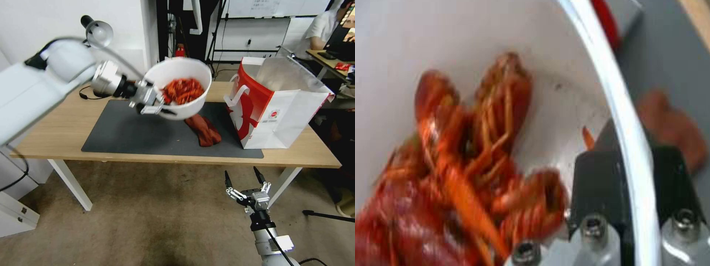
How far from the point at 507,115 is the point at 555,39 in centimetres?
4.8

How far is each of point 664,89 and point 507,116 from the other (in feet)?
0.831

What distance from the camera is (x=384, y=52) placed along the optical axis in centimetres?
22.6

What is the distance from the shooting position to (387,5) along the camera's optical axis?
20.8 centimetres

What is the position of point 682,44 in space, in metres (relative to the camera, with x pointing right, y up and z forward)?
(0.176, 0.077, 0.383)

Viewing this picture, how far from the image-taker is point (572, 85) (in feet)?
0.654

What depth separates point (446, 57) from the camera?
0.739ft

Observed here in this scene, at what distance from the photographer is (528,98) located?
214 mm

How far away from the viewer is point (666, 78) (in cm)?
39.8

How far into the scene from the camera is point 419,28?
215mm

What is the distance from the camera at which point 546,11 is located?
0.569 feet

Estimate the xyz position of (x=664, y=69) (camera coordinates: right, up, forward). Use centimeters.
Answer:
(16.1, 5.7, 40.1)

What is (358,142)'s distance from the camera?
0.243 m

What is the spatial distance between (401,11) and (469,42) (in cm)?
3.8

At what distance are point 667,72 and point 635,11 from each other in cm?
8.1

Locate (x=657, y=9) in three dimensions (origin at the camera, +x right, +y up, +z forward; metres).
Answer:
(0.159, 0.118, 0.422)
